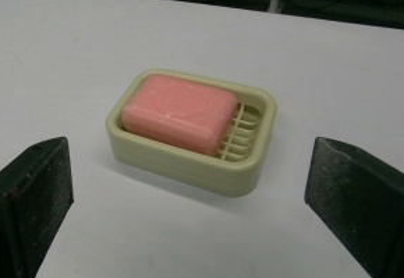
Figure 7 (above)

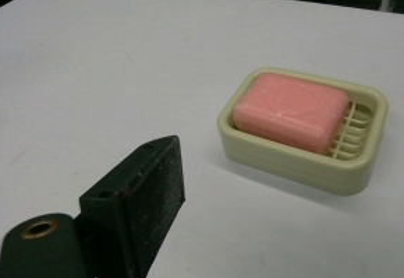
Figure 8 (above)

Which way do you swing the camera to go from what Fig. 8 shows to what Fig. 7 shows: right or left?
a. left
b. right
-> b
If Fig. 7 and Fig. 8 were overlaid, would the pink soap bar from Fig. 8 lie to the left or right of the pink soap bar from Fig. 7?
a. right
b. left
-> a
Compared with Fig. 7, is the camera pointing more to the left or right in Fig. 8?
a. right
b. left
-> b
